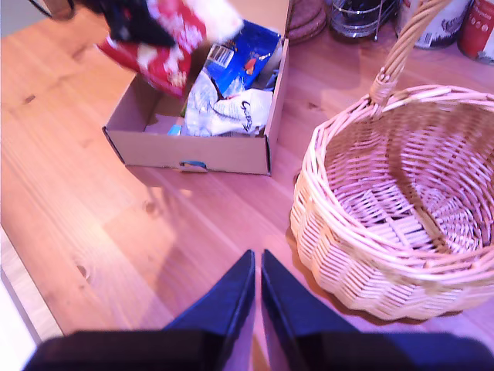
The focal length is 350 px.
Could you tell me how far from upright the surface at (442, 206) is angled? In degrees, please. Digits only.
86
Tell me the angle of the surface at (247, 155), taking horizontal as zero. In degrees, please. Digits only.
87
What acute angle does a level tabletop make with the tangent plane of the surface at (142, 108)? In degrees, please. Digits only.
89
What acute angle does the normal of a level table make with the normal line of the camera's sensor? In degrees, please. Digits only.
39
